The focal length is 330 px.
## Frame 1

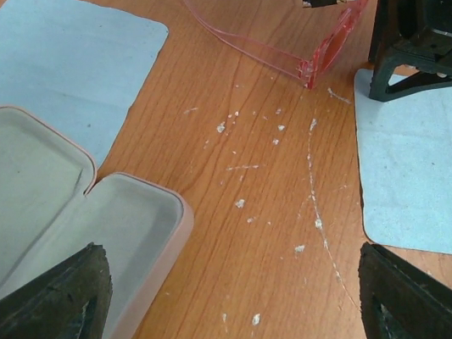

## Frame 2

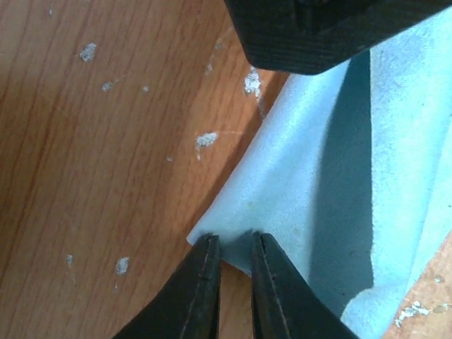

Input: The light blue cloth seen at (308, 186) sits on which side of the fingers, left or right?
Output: Right, no doubt.
